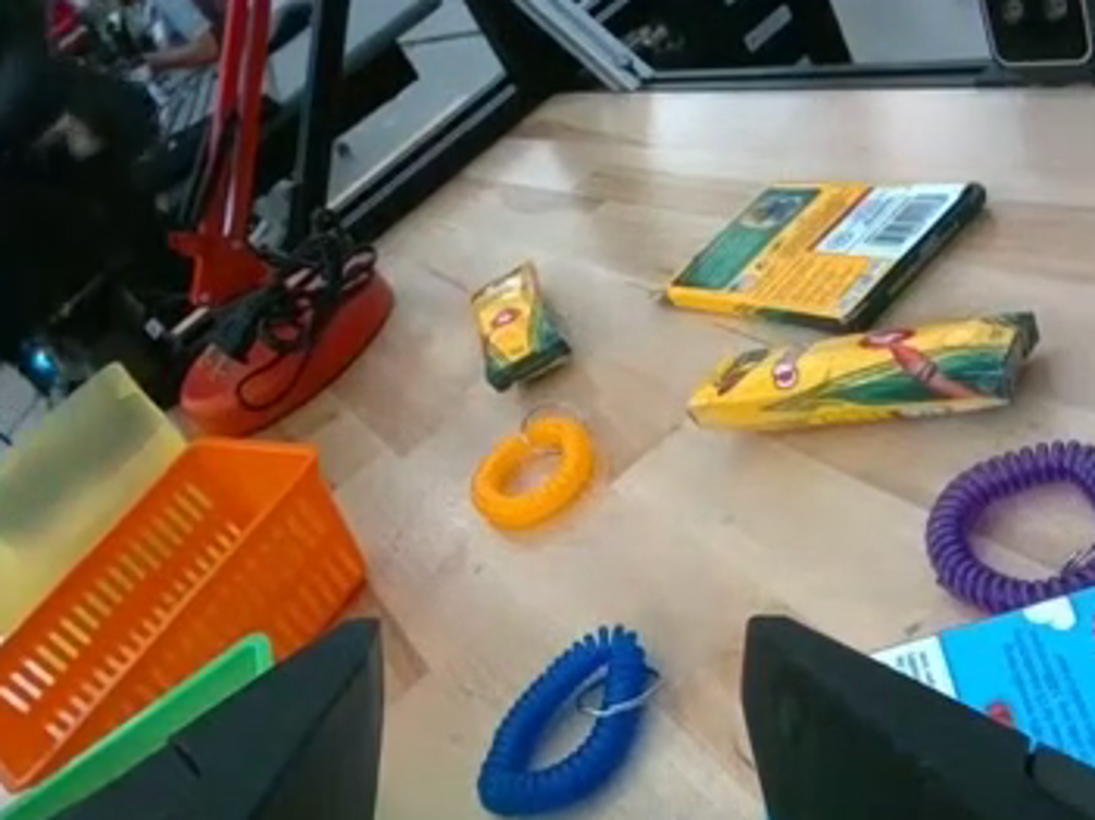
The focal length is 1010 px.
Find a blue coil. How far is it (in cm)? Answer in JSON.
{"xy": [519, 790], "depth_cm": 26.4}
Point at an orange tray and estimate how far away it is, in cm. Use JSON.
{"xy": [229, 562], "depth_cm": 34.8}
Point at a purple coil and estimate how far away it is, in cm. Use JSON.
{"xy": [1062, 463], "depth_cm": 24.3}
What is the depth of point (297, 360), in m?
0.556
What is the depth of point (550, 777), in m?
0.261
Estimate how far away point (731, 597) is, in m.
0.283
